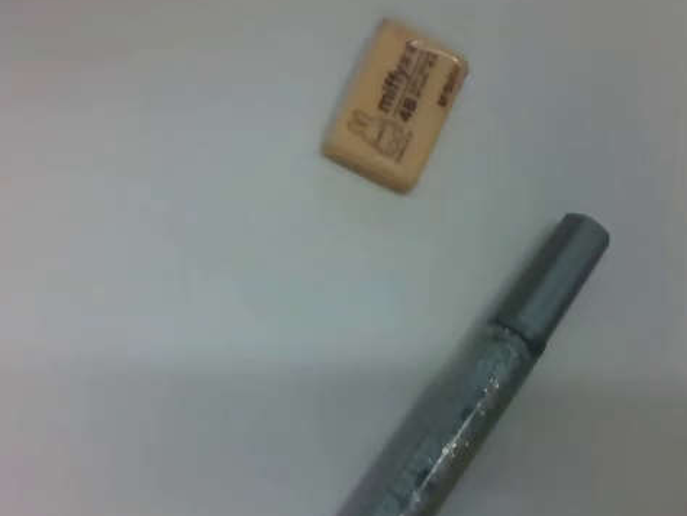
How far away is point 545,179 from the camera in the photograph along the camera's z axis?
0.207 meters

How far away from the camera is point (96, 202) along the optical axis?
0.188m

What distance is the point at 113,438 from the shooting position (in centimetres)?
18.1

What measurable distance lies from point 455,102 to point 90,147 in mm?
82

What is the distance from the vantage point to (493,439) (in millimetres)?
194

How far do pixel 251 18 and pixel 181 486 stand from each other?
103 mm

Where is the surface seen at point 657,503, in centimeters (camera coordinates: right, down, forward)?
(7.2, 5.7, 19.8)

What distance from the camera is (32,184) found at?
0.187 meters

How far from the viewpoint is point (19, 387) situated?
0.179m

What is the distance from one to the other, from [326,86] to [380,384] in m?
0.069

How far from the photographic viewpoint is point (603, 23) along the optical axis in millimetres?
216

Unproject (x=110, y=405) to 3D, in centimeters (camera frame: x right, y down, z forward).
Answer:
(-4.7, 3.0, 18.2)

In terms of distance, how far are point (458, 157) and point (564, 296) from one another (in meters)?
0.041

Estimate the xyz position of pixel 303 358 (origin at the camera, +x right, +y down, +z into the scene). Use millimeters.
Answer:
(-9, 22, 190)

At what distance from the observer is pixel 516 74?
210mm

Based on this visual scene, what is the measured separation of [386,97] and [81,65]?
0.065 meters

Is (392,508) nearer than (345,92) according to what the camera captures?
Yes

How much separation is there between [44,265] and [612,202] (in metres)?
0.129

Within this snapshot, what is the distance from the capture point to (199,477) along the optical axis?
0.182m

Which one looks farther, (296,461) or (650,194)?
(650,194)

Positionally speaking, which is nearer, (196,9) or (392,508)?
(392,508)
